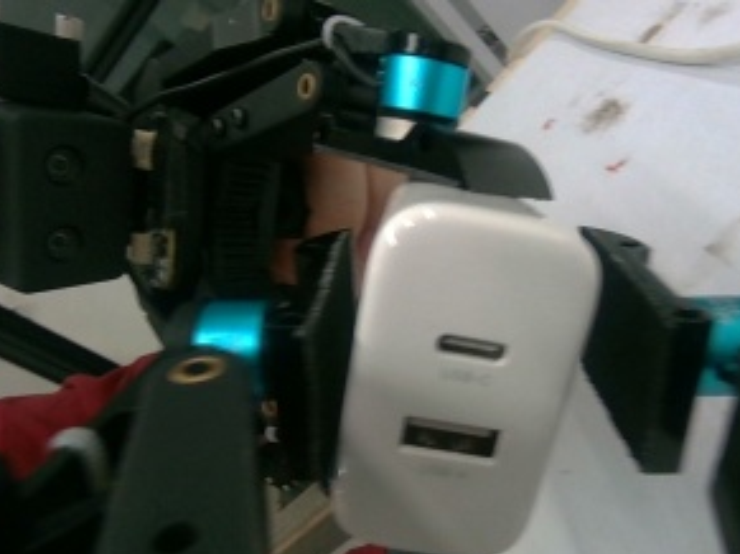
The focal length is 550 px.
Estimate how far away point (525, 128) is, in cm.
39.9
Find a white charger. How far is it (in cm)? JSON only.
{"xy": [484, 273], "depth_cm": 9.0}
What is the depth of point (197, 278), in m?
0.152
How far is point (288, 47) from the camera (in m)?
0.122
